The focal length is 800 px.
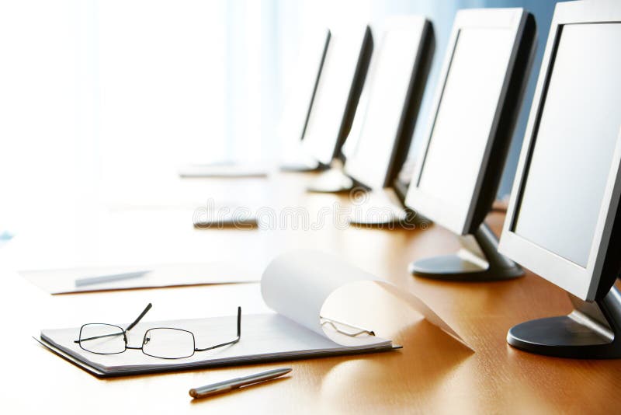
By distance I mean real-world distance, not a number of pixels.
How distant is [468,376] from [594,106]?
386 mm

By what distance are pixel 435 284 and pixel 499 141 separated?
0.28 m

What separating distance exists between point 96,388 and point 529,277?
862 mm

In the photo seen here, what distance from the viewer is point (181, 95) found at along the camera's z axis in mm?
3953

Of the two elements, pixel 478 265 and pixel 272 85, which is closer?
pixel 478 265

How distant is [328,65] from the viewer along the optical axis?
2.65m

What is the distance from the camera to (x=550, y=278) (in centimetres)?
105

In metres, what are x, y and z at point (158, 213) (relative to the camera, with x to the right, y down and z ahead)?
(-0.40, 0.02, 2.08)

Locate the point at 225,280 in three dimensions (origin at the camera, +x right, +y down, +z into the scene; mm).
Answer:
(-152, 131, 1420)

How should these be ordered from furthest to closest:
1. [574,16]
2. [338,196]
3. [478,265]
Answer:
[338,196] > [478,265] > [574,16]

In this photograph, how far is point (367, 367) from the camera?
1.00 m

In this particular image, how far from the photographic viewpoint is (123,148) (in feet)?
12.9

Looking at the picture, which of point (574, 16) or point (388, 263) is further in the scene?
point (388, 263)

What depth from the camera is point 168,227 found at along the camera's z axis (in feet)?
6.28

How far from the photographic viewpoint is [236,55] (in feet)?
13.1

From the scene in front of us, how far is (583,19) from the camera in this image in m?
1.09

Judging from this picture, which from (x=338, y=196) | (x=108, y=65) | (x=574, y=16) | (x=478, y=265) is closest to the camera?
(x=574, y=16)

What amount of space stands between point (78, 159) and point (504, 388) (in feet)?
10.8

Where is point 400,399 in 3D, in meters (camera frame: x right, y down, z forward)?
(0.10, 0.22, 0.90)

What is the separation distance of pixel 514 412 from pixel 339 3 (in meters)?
3.47

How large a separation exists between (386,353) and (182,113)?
3.07 m

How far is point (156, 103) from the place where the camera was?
3.92 m

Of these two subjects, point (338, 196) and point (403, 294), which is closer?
point (403, 294)
